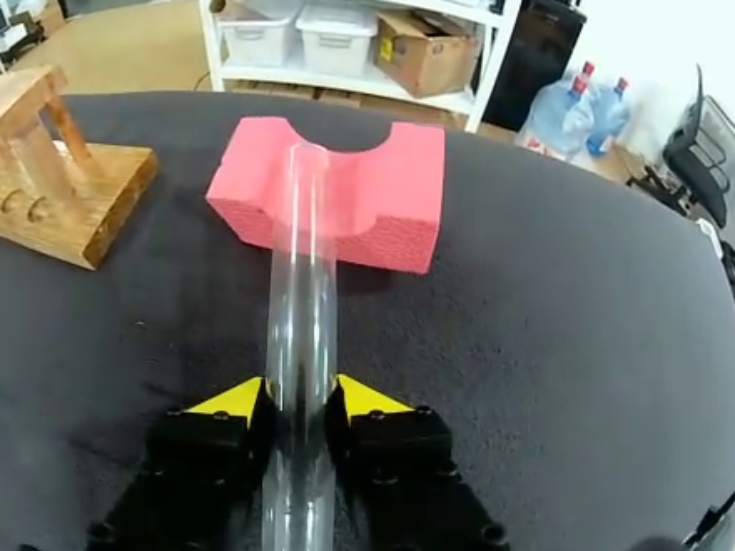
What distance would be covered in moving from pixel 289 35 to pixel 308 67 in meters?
0.162

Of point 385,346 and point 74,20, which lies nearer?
point 385,346

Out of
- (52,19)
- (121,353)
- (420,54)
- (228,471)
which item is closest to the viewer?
(228,471)

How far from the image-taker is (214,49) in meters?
1.136

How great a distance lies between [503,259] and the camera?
0.536 ft

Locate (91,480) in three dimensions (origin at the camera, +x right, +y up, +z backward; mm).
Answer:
(-95, -79, -82)

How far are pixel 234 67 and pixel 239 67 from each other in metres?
0.024

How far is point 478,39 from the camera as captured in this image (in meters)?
1.142

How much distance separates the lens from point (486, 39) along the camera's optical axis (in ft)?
3.820

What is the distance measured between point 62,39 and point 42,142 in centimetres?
367.5

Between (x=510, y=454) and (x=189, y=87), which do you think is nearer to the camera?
(x=510, y=454)

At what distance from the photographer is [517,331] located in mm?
145

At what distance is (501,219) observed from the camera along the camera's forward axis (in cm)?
17.7

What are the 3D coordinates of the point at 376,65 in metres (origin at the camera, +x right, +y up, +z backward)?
(0.069, 0.889, -1.323)

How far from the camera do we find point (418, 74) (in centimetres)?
117.1

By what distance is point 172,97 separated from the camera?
18.9 cm

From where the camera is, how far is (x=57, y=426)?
0.088 meters

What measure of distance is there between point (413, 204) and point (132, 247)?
0.397 ft

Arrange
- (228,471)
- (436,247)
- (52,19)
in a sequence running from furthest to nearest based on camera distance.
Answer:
1. (52,19)
2. (436,247)
3. (228,471)

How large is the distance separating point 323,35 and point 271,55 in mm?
253

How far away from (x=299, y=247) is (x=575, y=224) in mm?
169

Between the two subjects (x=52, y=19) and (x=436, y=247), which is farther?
(x=52, y=19)

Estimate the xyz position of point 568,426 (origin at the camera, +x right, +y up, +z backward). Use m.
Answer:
(0.090, -0.066, -0.126)
